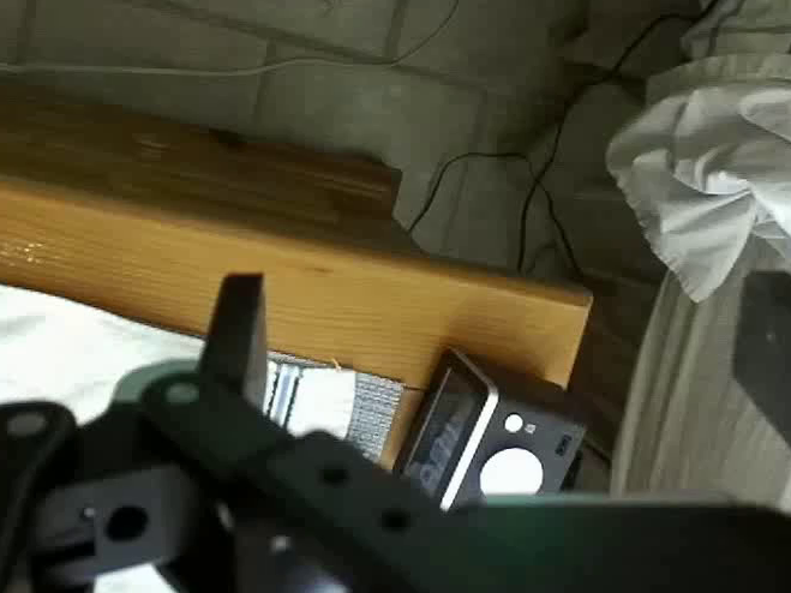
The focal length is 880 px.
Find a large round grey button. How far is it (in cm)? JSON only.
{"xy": [511, 468], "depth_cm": 53.8}
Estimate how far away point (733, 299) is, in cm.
82.8
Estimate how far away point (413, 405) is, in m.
0.594
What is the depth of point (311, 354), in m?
0.576
